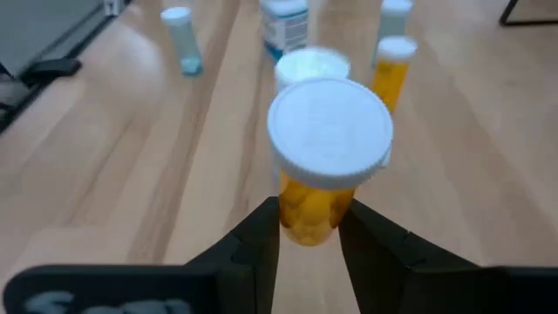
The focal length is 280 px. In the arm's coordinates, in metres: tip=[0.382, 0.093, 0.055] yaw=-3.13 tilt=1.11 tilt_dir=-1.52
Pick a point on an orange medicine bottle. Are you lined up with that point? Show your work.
Orange medicine bottle: at (330, 126)
Where the gripper would land if it went straight down: (307, 206)
Offset right in the picture: about 0.005 m
Offset up in the picture: about -0.009 m, ignoring height (the point only appears above the landing spot because of the viewpoint)
Picture right, in the arm's axes = (cos(yaw), sin(yaw)) = (cos(-3.13), sin(-3.13)) = (-1.000, -0.012)
Picture up, in the arm's axes = (-sin(yaw), cos(yaw)) = (0.012, -1.000)
Move = offset right * picture right + offset up * picture up = 0.005 * (-1.000, -0.012) + (-0.009) * (0.012, -1.000) = (-0.005, 0.009) m
Goal = tip + move = (0.382, 0.093) + (-0.005, 0.009) = (0.377, 0.102) m
Distance to move = sqrt((-0.005)^2 + 0.009^2) = 0.010 m
Lined up (within 0.02 m)? 0.010 < 0.02, so yes
